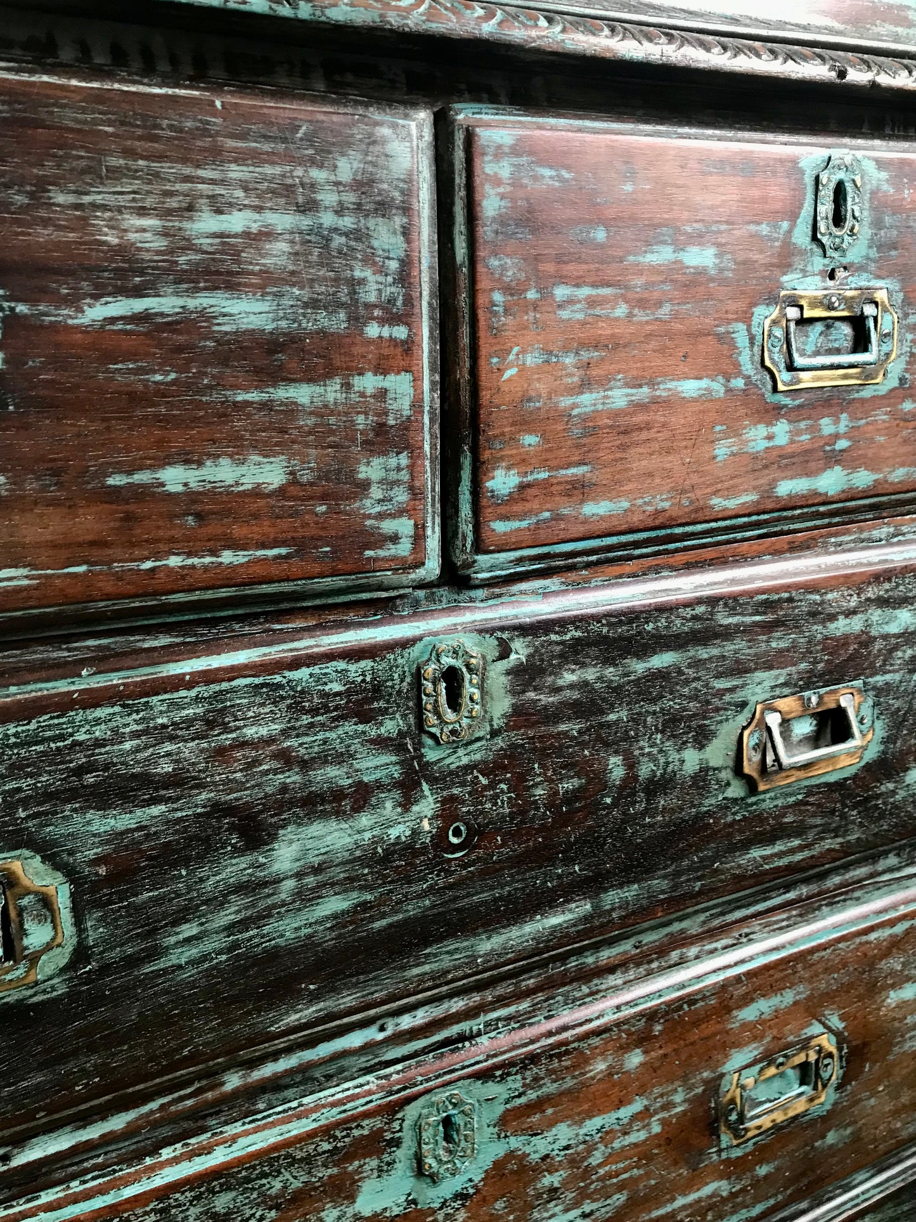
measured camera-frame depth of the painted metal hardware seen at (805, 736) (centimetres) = 70.5
